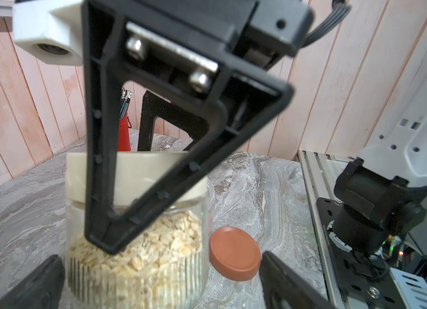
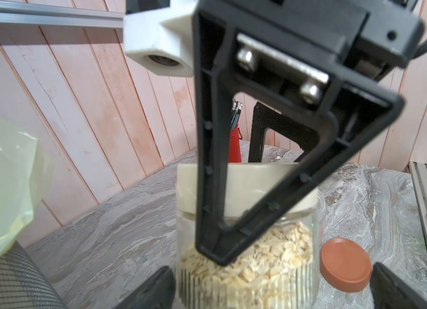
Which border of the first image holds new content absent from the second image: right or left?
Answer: Right.
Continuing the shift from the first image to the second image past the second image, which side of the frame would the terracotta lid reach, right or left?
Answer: Right.
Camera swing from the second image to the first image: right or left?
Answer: Right.
